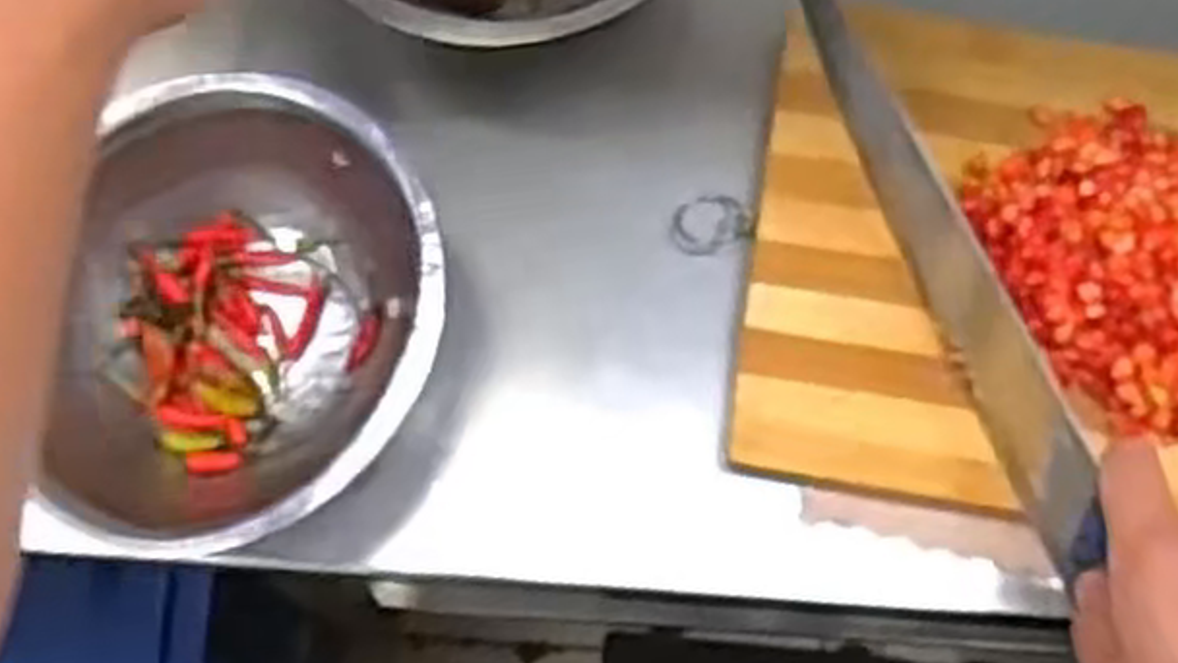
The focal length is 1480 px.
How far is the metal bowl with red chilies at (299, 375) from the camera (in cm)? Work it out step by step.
Opposite edges: (220, 75), (220, 557)
True span ≈ 18.3 cm
Apparent span = 557 − 75 = 482 px
Depth = focal length × true span / apparent span = 1480 × 18.3 / 482 = 56.2 cm
